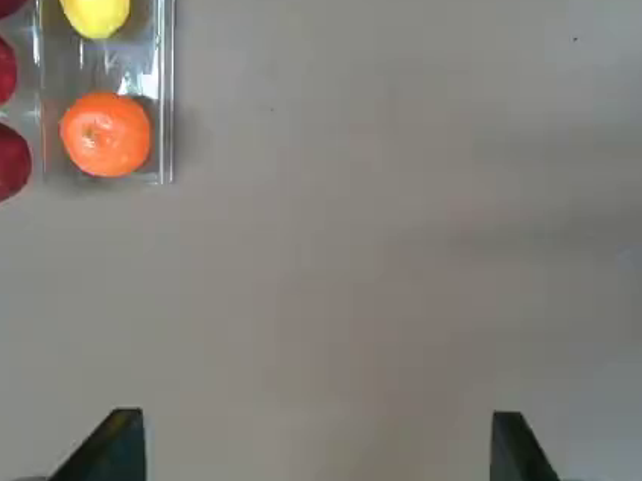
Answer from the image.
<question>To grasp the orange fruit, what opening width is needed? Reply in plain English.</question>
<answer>The orange fruit is approximately 7.2 cm in width.</answer>
